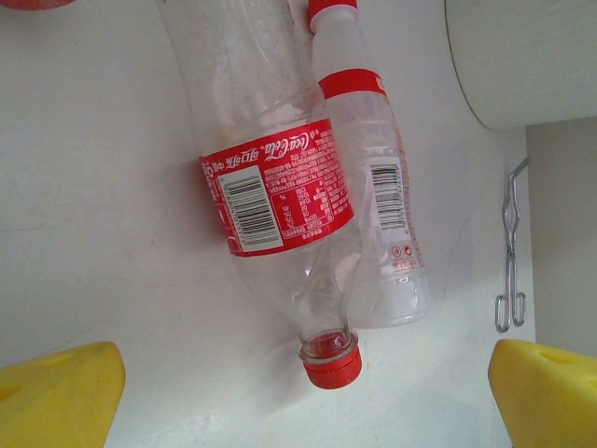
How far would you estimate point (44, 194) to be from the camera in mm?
133

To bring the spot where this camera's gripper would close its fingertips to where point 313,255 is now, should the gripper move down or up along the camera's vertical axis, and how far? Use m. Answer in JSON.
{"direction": "up", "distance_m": 0.022}

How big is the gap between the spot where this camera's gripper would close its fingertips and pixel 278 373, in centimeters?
12.4

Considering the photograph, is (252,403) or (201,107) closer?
(201,107)

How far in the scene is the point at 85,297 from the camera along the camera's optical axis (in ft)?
0.46

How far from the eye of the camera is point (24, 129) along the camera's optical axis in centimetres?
13.0

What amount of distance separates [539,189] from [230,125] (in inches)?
25.59

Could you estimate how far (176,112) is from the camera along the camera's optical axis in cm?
17.1

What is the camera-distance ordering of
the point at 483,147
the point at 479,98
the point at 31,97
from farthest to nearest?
the point at 483,147 → the point at 479,98 → the point at 31,97

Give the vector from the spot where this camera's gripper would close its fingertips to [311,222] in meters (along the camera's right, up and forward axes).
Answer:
(0.003, 0.035, 0.051)

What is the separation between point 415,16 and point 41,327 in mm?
368

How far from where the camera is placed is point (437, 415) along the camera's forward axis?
1.107 feet

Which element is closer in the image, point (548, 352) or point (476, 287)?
point (548, 352)

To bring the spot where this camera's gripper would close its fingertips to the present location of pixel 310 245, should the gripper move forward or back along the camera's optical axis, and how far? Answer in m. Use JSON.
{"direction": "forward", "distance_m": 0.054}

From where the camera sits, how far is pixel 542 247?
619 millimetres

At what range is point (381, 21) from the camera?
0.29 metres

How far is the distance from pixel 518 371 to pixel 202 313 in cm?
13.4

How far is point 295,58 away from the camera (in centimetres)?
14.8

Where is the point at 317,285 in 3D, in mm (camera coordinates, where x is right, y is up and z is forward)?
(8, -27, 160)

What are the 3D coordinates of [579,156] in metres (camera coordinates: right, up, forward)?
(0.450, 0.108, 0.582)

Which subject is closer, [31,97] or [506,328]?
[31,97]

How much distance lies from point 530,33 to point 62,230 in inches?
15.85

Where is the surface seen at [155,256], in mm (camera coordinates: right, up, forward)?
(-63, -14, 161)

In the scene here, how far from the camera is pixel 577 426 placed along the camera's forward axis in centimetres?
6.5

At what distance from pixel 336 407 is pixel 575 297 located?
55.0cm

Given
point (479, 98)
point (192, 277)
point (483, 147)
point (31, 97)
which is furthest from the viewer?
point (483, 147)

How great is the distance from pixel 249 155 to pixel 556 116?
15.88 inches
